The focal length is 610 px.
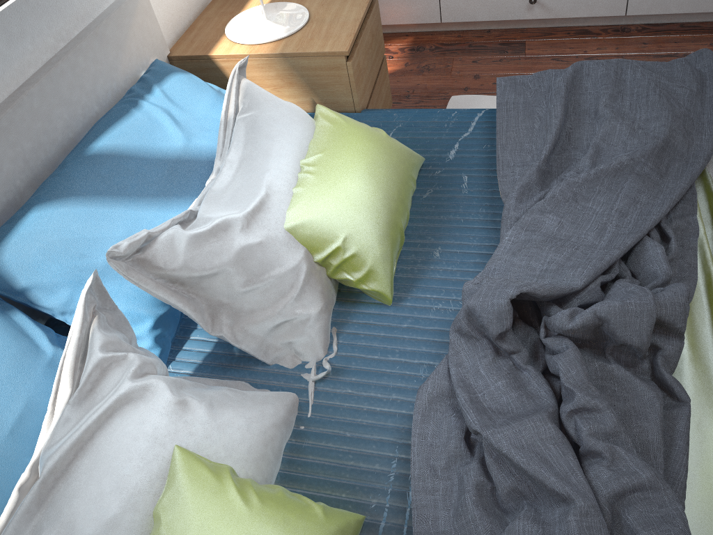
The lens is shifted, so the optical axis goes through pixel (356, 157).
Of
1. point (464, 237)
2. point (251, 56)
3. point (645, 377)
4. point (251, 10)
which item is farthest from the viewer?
point (251, 10)

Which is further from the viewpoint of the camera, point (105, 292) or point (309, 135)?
point (309, 135)

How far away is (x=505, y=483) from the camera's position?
89 cm

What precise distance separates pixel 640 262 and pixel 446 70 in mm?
1544

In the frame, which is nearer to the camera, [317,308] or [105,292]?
[105,292]

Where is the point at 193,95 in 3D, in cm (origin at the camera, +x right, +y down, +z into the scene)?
(-45, -17, 169)

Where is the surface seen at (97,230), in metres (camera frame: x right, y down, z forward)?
(-0.55, 0.15, 1.29)

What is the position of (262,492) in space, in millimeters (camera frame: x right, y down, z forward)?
(-140, 503, 911)

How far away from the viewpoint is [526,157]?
146 centimetres

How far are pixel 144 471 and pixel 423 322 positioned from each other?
0.59 m

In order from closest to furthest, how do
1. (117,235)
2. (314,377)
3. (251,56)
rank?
(314,377) < (117,235) < (251,56)

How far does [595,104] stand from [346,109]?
733mm

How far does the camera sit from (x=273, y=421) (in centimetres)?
109

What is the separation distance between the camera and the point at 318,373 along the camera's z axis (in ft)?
3.96

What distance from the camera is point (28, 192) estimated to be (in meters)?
1.38

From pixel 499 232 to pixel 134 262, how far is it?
2.63 ft

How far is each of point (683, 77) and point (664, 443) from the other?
985 millimetres

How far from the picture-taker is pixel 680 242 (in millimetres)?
1201

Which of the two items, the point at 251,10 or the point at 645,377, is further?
the point at 251,10

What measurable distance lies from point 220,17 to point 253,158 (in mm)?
869

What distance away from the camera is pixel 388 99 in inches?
90.8

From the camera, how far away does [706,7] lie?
2475mm

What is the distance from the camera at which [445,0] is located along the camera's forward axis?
2693mm
